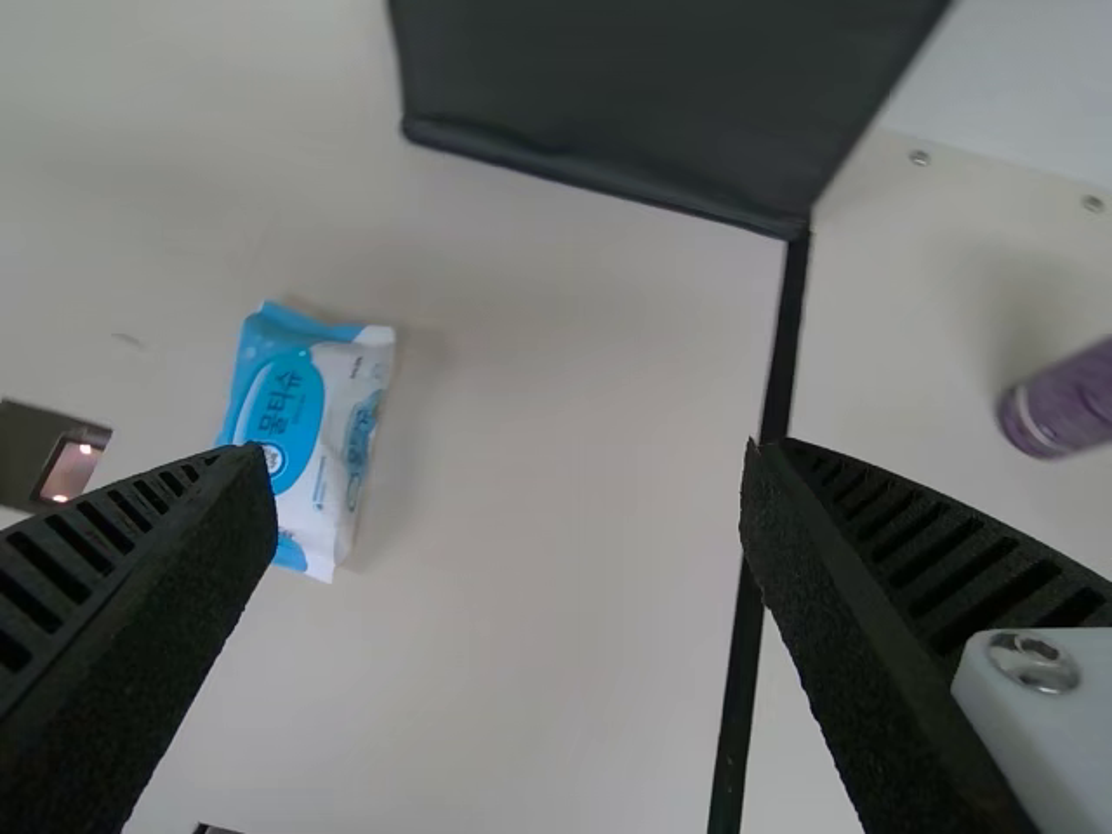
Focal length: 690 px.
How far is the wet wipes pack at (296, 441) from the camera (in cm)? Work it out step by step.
Real span ≈ 7.9 cm
Edges: (224, 425), (368, 457)
Span in pixels = √((368 - 224)² + (457 - 425)²) = 148 px
Depth = focal length × real span / span in pixels = 690 × 7.9 / 148 = 36.8 cm
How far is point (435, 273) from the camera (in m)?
0.46
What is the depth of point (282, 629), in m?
0.38
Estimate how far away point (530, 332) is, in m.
0.45
